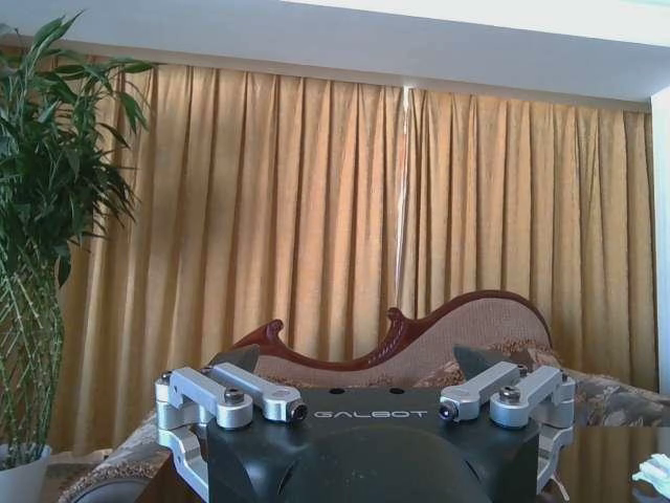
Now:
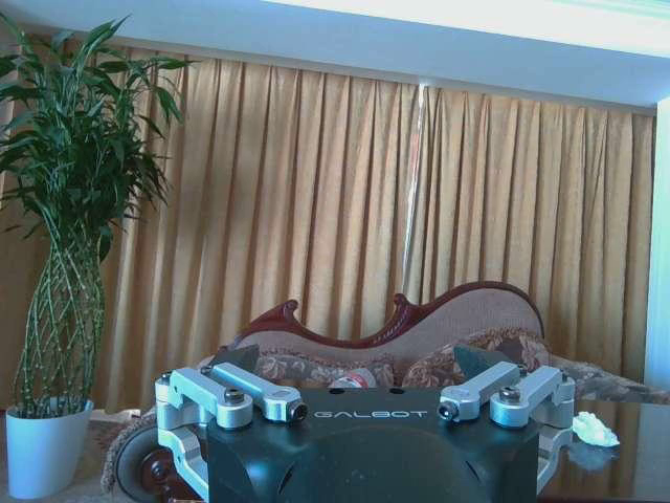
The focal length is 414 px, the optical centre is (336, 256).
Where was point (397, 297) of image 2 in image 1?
[391, 311]
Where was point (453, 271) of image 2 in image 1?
[449, 283]
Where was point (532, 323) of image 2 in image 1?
[539, 333]
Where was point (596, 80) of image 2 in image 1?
[588, 74]
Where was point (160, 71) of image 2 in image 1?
[127, 80]
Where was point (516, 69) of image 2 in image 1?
[505, 65]
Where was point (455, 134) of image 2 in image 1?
[444, 138]
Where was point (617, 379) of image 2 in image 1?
[642, 393]
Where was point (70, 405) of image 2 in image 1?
[21, 453]
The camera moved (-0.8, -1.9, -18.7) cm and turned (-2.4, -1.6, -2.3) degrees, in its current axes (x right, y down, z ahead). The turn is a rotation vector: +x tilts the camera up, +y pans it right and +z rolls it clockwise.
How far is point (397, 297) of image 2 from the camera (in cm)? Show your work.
Match in image 1: (391, 311)
Lens distortion: small
Corrected for the turn = (391, 311) rotated by (2.4, 1.6, 2.3) degrees = (401, 296)
Disparity in x = 401 - 397 = 4 px, too small to triangulate
Depth ≈ 217.6 cm
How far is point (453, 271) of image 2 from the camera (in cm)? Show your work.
Match in image 1: (449, 283)
Lens distortion: small
Corrected for the turn = (449, 283) rotated by (2.4, 1.6, 2.3) degrees = (460, 271)
Disparity in x = 460 - 453 = 7 px, too small to triangulate
Depth ≈ 281.9 cm
